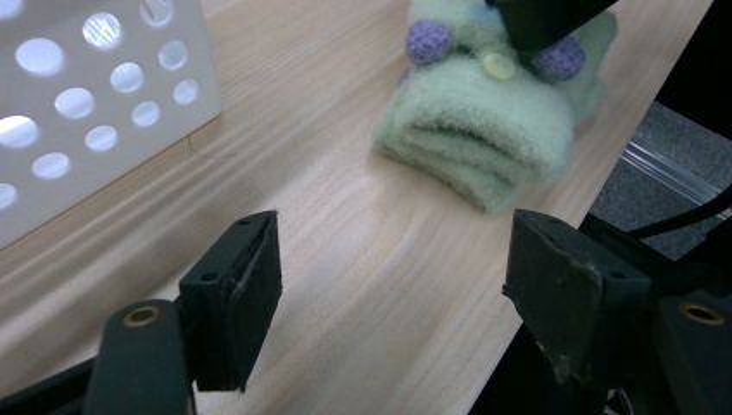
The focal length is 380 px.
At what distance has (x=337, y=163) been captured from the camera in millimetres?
148

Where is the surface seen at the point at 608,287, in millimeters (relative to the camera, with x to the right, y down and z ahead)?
(40, 13, 62)

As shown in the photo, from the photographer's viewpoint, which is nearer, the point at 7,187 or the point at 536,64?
the point at 7,187

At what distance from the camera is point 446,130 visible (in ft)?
0.434

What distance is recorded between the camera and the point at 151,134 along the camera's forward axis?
127mm

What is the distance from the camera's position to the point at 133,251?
0.120m

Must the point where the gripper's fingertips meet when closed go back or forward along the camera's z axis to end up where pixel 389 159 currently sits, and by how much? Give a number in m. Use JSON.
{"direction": "forward", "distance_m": 0.039}

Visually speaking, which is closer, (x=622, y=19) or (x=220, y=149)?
(x=220, y=149)

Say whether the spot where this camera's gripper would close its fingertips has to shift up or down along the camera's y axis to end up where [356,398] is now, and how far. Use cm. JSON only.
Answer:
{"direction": "down", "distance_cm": 4.8}

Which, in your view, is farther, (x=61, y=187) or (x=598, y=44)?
(x=598, y=44)

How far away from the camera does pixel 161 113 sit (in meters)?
0.125

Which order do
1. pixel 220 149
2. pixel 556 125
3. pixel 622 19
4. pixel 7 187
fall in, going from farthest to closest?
pixel 622 19
pixel 220 149
pixel 556 125
pixel 7 187

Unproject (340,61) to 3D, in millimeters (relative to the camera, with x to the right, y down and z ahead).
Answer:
(-12, -69, 177)

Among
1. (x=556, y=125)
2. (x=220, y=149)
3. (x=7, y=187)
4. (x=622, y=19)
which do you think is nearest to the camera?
(x=7, y=187)

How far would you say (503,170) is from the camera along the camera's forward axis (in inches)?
5.22

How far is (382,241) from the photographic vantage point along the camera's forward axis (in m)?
0.134

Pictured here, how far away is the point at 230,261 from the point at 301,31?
0.490ft

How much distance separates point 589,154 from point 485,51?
80mm

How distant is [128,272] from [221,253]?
0.209ft

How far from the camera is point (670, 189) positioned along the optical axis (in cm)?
114.4

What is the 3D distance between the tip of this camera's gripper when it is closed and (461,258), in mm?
35

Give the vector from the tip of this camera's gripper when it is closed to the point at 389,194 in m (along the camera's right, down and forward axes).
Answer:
(-0.001, -0.013, 0.031)

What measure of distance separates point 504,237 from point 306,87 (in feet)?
0.345

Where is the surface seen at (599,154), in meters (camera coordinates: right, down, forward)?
(0.107, -0.024, 0.171)

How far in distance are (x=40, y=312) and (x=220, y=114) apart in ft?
0.290

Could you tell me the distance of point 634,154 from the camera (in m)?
1.194
